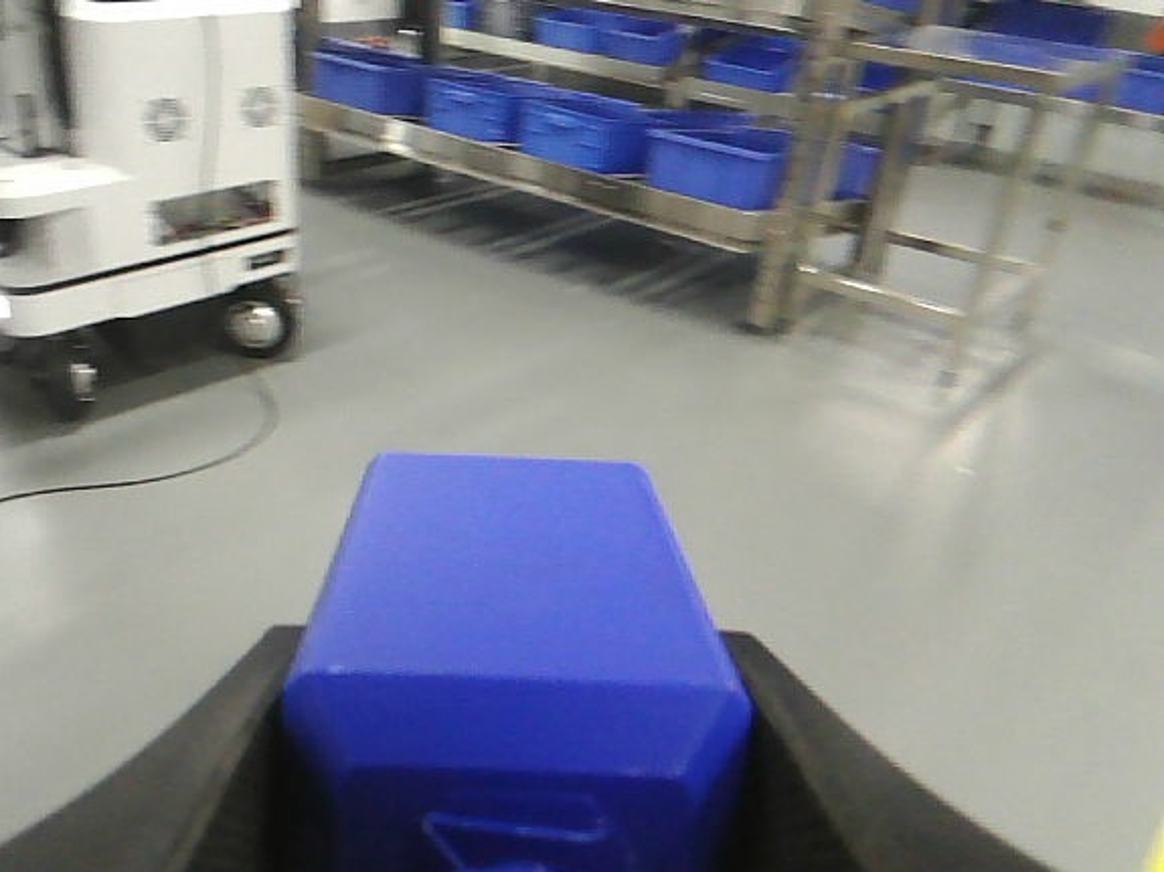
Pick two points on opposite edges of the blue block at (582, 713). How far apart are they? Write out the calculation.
Actual size ≈ 4.6 cm
Endpoints: (284, 713), (750, 713)
Size in the image = 750 - 284 = 466 px
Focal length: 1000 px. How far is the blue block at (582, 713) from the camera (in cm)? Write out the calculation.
Depth = focal length * actual size / size in the image = 1000 * 4.6 / 466 = 9.9 cm
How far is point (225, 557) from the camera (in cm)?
182.9
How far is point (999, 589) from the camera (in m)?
1.884
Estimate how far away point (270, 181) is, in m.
2.357
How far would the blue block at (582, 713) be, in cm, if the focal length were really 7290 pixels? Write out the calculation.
Depth = focal length * actual size / size in the image = 7290 * 4.6 / 466 = 72.0 cm
